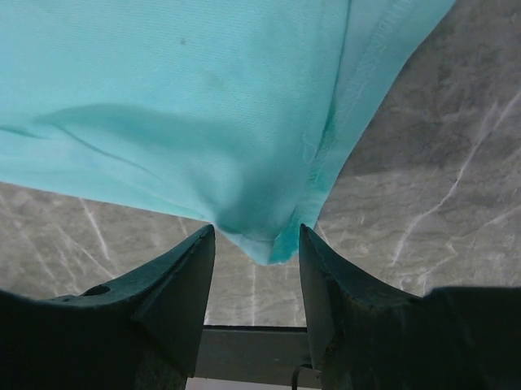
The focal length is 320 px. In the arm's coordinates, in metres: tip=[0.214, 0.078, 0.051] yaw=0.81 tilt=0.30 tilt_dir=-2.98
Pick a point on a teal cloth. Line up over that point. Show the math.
Teal cloth: at (221, 113)
Going straight down, the gripper lands at: (272, 189)
Error right in the picture ≈ -0.024 m
Error up in the picture ≈ 0.042 m
Picture right, in the arm's axes = (cos(yaw), sin(yaw)) = (cos(0.81), sin(0.81)) = (0.689, 0.724)
Picture up, in the arm's axes = (-sin(yaw), cos(yaw)) = (-0.724, 0.689)
Move = error right · picture right + error up · picture up = -0.024 · (0.689, 0.724) + 0.042 · (-0.724, 0.689) = (-0.047, 0.012) m
Target = tip + move = (0.214, 0.078) + (-0.047, 0.012) = (0.167, 0.090) m
Length of the move = √((-0.047)² + 0.012²) = 0.049 m
Lined up already (within 0.02 m)? 0.049 ≥ 0.02, so no
